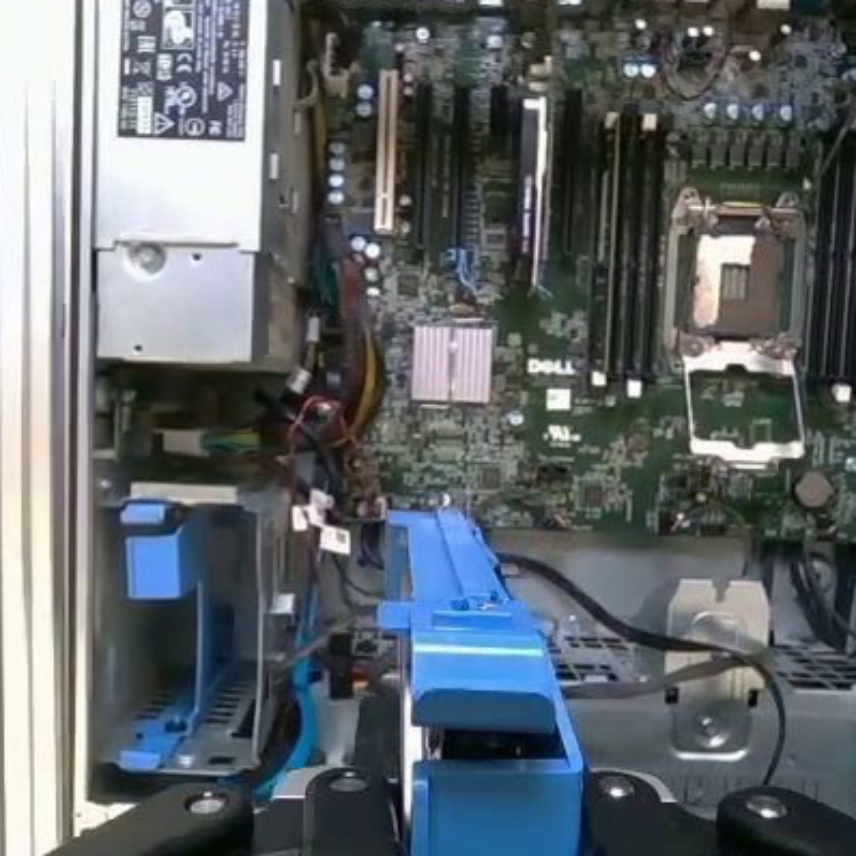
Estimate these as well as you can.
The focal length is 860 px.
1. Does the small silver chip at <454, 355> surpass 10 cm in width? True or false?
False
2. Depth reading at the small silver chip at <454, 355>?
Roughly 48.2 cm
